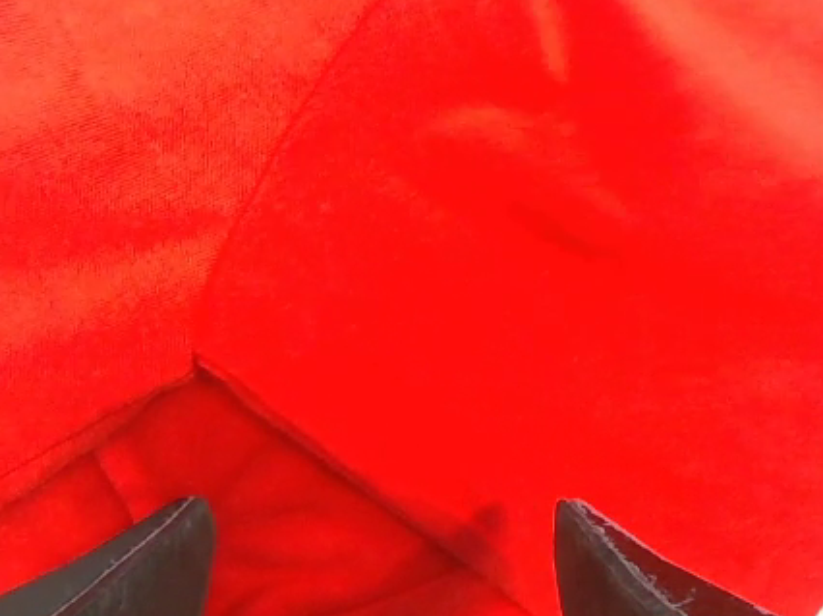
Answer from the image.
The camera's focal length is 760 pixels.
fingertip advance needed to reach the red cloth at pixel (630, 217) = 0.062 m
the red cloth lateral offset from jaws = Right: 0.056 m
